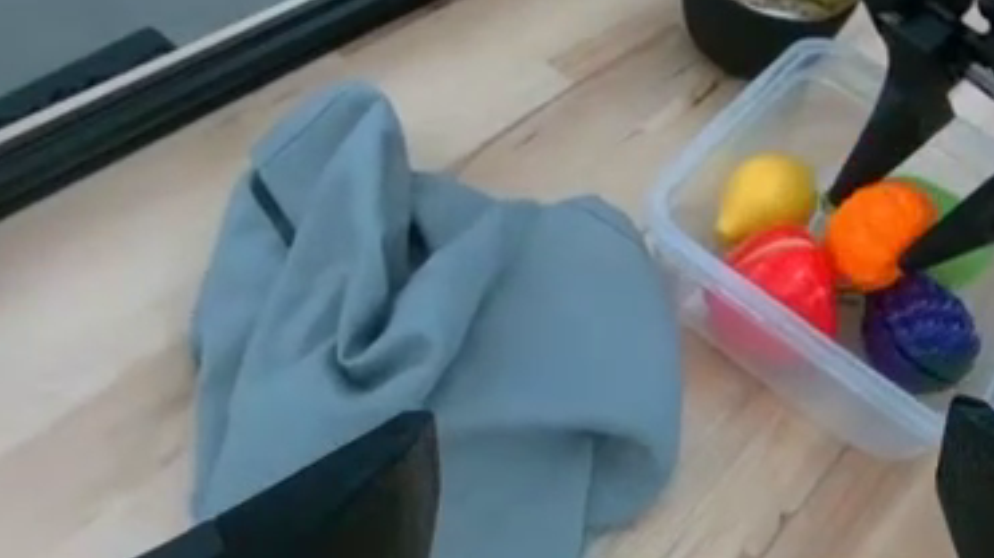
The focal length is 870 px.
The approach depth from the fingertips to the grey cloth @ (421, 376) is about 16.5 centimetres.
In the pointing direction, the distance still to close between the jaws and the purple fruit @ (923, 333) is 24.5 centimetres.
The side-to-side move that centers the gripper on the grey cloth @ (421, 376) is 7.1 centimetres left.
